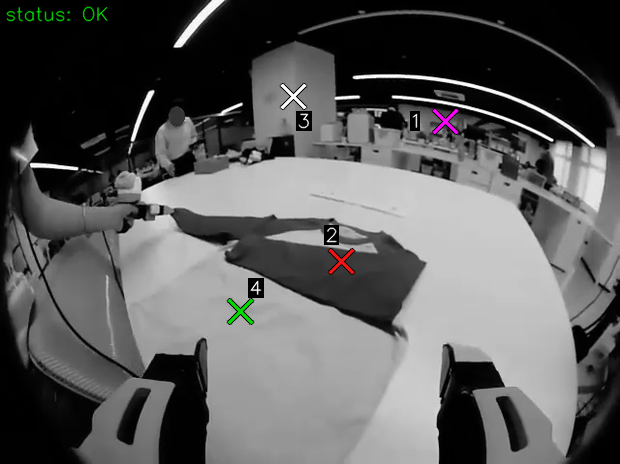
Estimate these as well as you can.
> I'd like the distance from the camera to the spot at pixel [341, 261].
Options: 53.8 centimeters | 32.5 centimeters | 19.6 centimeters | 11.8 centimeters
32.5 centimeters
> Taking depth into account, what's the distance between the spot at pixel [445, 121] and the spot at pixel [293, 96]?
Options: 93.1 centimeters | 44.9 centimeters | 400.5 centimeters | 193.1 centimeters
400.5 centimeters
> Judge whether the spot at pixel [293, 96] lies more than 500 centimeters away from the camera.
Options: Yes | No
No
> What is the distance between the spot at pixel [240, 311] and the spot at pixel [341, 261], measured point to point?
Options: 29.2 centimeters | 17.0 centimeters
17.0 centimeters
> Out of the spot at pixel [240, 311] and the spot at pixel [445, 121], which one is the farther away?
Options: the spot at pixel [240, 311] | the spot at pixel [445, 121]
the spot at pixel [445, 121]
